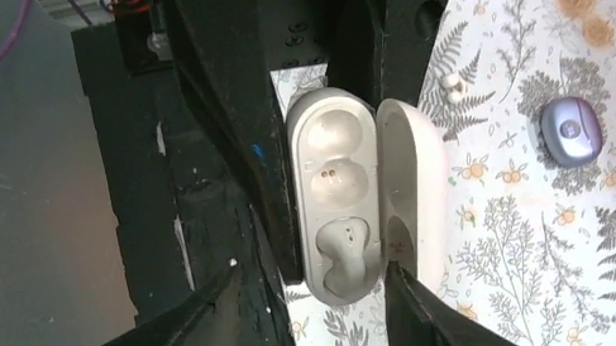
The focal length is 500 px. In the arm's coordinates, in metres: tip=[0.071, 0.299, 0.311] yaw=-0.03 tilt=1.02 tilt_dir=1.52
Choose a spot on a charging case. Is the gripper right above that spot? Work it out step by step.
Charging case: pixel (369, 176)
Spot straight below the gripper: (313, 277)
Offset right in the picture ~ 0.015 m
Offset up in the picture ~ 0.028 m
Picture right, in the arm's axes = (cos(yaw), sin(yaw)) = (cos(-0.03), sin(-0.03)) = (1.000, -0.030)
Picture up, in the arm's axes = (-sin(yaw), cos(yaw)) = (0.030, 1.000)
Move = offset right * picture right + offset up * picture up = 0.015 * (1.000, -0.030) + 0.028 * (0.030, 1.000) = (0.016, 0.028) m
New position = tip + move = (0.071, 0.299) + (0.016, 0.028) = (0.087, 0.327) m
Length of the move = sqrt(0.016**2 + 0.028**2) = 0.032 m
Lined up (within 0.02 m)? 0.032 >= 0.02, so no
